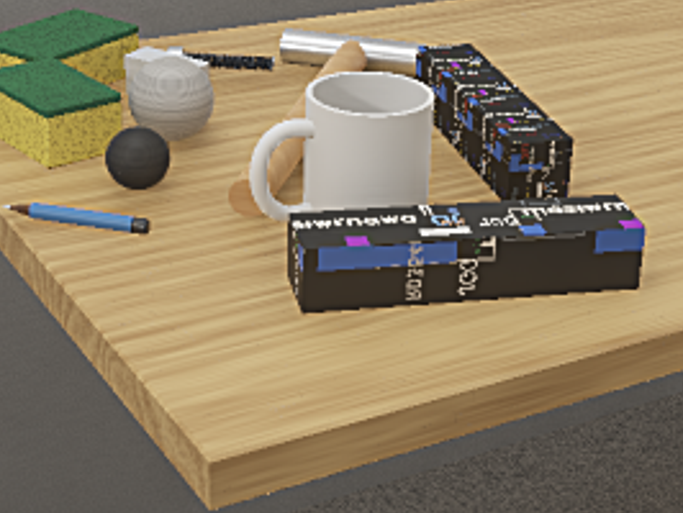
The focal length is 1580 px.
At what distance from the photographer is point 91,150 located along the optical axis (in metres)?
1.03

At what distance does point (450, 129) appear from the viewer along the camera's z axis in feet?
3.53

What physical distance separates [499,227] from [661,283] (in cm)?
10.7

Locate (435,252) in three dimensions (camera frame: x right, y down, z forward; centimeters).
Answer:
(5.1, -0.2, 85.5)

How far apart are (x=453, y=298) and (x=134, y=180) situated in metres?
0.23

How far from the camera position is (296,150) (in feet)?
3.33

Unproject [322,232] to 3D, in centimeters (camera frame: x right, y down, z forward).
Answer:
(-1.0, -1.3, 85.6)

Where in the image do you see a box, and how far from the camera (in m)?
(463, 252), 0.859 m

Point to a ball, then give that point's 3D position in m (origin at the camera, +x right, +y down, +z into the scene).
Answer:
(137,157), at (-0.124, -0.060, 0.970)

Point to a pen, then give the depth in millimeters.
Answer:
[83, 216], 940 millimeters

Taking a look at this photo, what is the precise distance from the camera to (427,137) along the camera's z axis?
90.2 centimetres

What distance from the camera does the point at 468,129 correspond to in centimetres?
104.2

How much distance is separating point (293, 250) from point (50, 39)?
1.168 feet

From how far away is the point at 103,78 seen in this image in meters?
1.15

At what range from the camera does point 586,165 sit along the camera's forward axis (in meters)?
1.05

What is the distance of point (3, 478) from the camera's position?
1.65 metres
